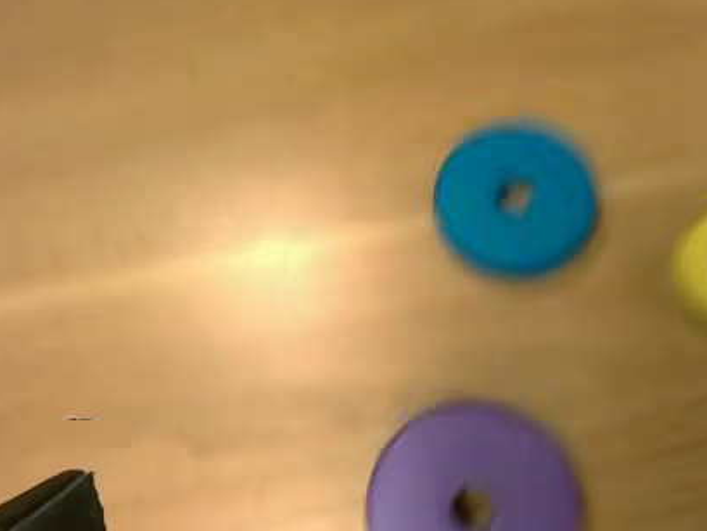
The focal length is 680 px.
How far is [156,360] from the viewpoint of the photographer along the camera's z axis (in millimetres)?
295

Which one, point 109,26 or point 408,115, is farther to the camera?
point 109,26

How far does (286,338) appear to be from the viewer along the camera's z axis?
0.943ft

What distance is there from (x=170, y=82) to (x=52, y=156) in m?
0.067

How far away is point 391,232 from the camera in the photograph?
0.294 m

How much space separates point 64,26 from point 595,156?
0.907 feet

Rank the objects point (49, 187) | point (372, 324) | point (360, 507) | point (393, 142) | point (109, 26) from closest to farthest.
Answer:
point (360, 507) → point (372, 324) → point (393, 142) → point (49, 187) → point (109, 26)

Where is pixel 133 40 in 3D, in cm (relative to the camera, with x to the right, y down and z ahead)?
(-11.0, -11.4, 35.4)

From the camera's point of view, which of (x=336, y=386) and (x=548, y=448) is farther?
(x=336, y=386)

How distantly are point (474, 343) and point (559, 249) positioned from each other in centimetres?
5.0

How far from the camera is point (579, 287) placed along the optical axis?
0.270 meters

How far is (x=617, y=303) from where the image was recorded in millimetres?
265

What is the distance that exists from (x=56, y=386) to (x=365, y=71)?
19.7 cm

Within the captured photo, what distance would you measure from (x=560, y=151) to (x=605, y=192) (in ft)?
0.097

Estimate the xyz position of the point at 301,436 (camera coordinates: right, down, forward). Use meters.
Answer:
(-0.020, 0.069, 0.273)

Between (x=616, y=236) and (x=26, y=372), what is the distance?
26.0 centimetres

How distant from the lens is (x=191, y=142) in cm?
32.8

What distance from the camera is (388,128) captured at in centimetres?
31.1

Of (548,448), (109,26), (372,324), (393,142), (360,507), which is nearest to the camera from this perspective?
(548,448)

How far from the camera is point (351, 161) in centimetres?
30.9

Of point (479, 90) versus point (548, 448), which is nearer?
point (548, 448)

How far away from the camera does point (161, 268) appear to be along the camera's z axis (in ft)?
1.013

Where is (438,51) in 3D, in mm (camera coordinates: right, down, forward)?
(40, -101, 319)
